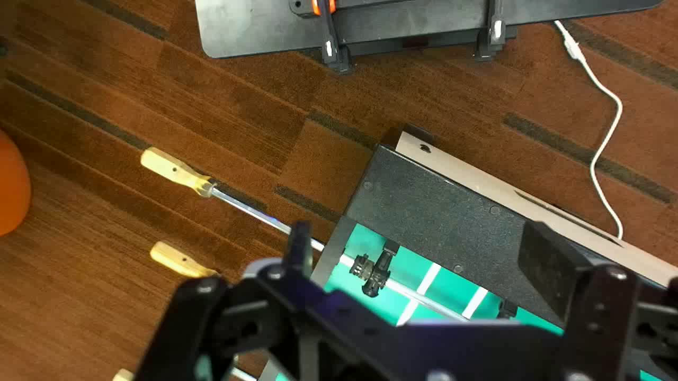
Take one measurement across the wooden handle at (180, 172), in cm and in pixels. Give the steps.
Physical span ~ 13.2 cm
Endpoints: (142, 153), (212, 189)
Apparent span = sqrt((212 - 142)**2 + (189 - 153)**2) = 79 px
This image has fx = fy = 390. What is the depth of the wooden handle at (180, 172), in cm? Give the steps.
Depth = focal length * physical span / apparent span = 390 * 13.2 / 79 = 65.2 cm
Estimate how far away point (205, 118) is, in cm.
163.2
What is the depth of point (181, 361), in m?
0.081
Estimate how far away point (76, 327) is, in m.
2.088
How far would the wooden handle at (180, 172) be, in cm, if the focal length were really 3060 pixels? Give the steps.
Depth = focal length * physical span / apparent span = 3060 * 13.2 / 79 = 511.3 cm
